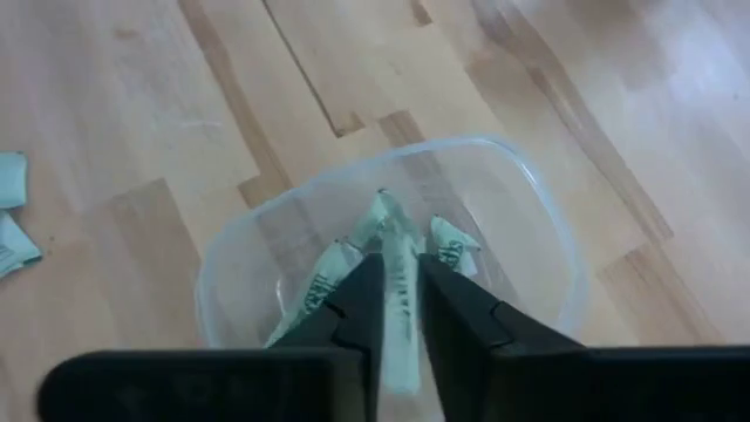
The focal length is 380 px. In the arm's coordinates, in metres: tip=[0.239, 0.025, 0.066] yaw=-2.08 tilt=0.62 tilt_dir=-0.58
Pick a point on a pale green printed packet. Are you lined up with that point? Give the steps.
Pale green printed packet: pixel (16, 201)
Spot straight below the gripper: (385, 289)
Gap right in the picture ≈ -0.173 m
Gap up in the picture ≈ 0.037 m
Picture right, in the arm's axes = (cos(yaw), sin(yaw)) = (cos(-2.08), sin(-2.08)) = (-0.487, -0.873)
Picture up, in the arm's axes = (-sin(yaw), cos(yaw)) = (0.873, -0.487)
Move = gap right × picture right + gap up × picture up = -0.173 × (-0.487, -0.873) + 0.037 × (0.873, -0.487) = (0.117, 0.133) m
Target = tip + move = (0.239, 0.025) + (0.117, 0.133) = (0.356, 0.158) m
Distance to move = √(0.117² + 0.133²) = 0.177 m
Lined up (within 0.02 m)? 0.177 ≥ 0.02, so no
